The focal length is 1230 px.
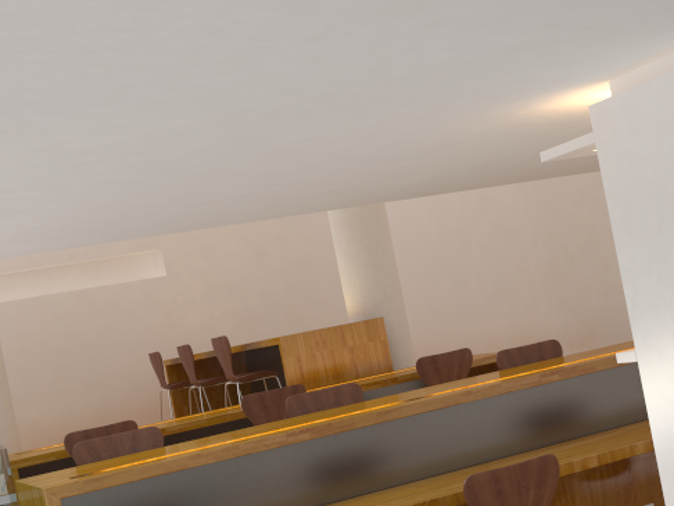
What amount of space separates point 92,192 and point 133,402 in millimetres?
9695

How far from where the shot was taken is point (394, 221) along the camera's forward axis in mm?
12178

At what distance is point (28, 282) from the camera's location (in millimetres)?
11439

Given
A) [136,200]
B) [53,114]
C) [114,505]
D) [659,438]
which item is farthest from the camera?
[114,505]

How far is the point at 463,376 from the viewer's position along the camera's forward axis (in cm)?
748

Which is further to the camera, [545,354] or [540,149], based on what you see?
[545,354]

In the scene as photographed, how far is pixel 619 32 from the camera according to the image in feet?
4.71

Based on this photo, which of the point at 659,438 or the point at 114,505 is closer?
the point at 659,438

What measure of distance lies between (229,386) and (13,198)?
946 cm

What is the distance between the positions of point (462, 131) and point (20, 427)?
9646mm

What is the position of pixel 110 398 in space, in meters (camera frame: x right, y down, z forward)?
(-2.04, 1.33, 11.34)

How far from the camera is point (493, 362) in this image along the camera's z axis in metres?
7.82

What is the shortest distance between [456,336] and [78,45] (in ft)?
34.0

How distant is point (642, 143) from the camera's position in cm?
169

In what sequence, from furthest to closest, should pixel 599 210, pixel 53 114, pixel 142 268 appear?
1. pixel 142 268
2. pixel 599 210
3. pixel 53 114

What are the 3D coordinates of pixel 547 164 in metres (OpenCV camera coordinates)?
(0.48, -0.20, 2.80)

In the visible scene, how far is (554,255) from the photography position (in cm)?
959

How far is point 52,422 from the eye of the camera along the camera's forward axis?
11129 millimetres

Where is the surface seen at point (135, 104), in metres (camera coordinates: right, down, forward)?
(-0.22, -0.16, 1.36)

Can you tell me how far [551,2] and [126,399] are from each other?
10512 mm

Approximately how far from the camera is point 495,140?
7.26 ft

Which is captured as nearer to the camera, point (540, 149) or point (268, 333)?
point (540, 149)

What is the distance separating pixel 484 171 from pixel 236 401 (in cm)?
875
